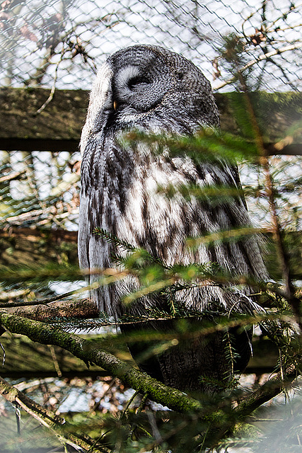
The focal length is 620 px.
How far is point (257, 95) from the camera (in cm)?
62.0
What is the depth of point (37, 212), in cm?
133.3
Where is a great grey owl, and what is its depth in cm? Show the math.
Pixel: (158, 215)
Endpoints: (126, 48), (203, 388)
Apparent span = sqrt((203 - 126)^2 + (388 - 48)^2) = 349 px
Actual span: about 58.0 cm
Distance = focal length * actual span / apparent span = 620 * 58.0 / 349 = 103.0 cm
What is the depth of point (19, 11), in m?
1.256
